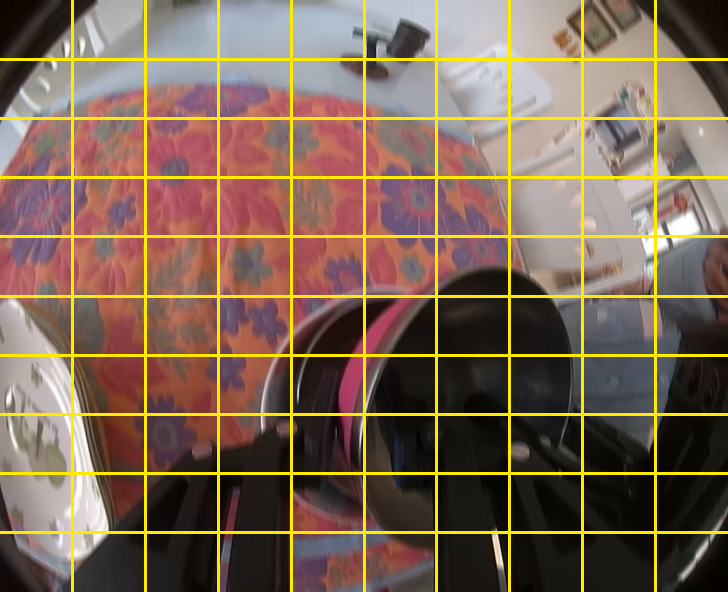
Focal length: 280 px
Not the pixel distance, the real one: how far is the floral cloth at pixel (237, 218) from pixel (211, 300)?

70 mm

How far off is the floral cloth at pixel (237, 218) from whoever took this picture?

203 mm

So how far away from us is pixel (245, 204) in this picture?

209 mm

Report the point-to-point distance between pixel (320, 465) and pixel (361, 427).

16 mm

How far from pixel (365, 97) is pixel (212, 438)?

440 mm

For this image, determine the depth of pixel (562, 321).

110 mm

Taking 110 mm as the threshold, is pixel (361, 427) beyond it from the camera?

nope

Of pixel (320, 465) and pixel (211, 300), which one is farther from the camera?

pixel (211, 300)

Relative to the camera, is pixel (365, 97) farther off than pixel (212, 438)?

yep

